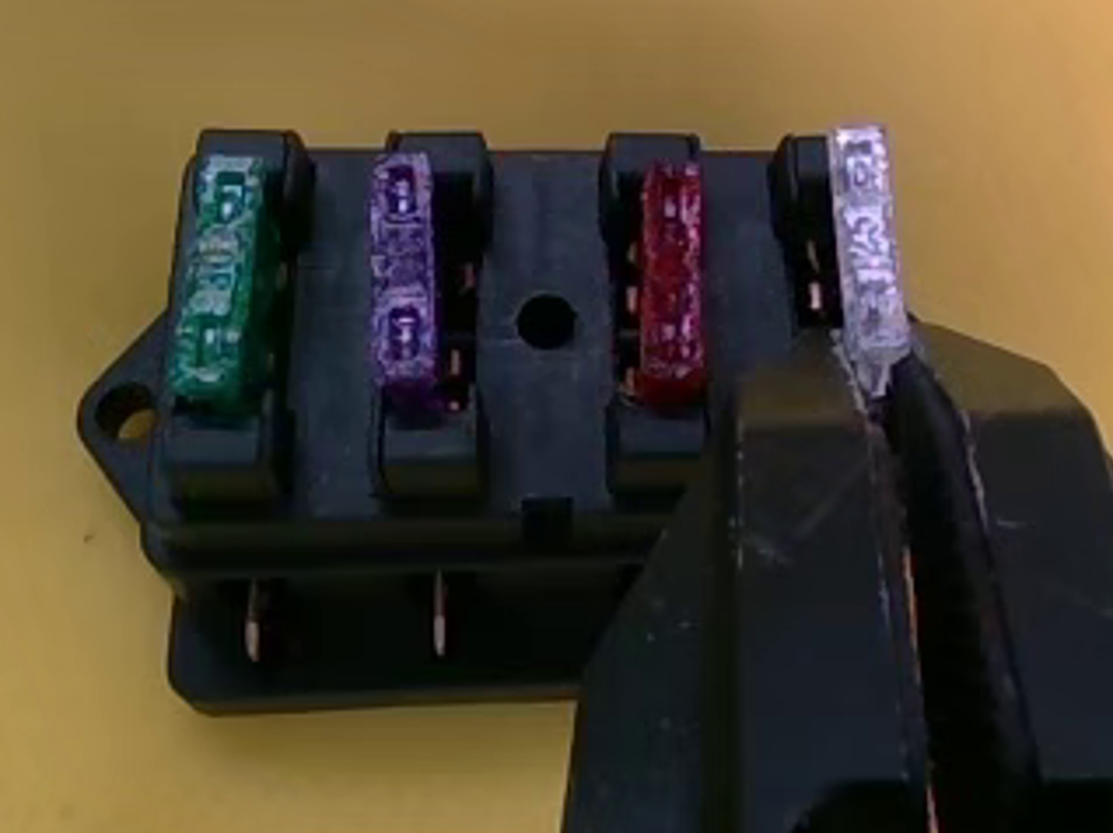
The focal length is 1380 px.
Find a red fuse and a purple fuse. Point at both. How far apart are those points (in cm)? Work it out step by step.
Red fuse: pixel (673, 348), depth ~ 10.8 cm
Purple fuse: pixel (400, 197), depth ~ 10.9 cm
Offset in the image plane ~ 2.5 cm
Depth offset = 10.9 - 10.8 = 0.1 cm
Total distance = sqrt(offset in the image plane**2 + depth offset**2) = sqrt(2.5**2 + 0.1**2) = 2.5 cm
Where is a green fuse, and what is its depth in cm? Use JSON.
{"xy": [215, 365], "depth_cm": 10.2}
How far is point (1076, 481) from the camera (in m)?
0.074
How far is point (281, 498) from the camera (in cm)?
10.5
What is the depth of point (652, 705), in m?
0.064
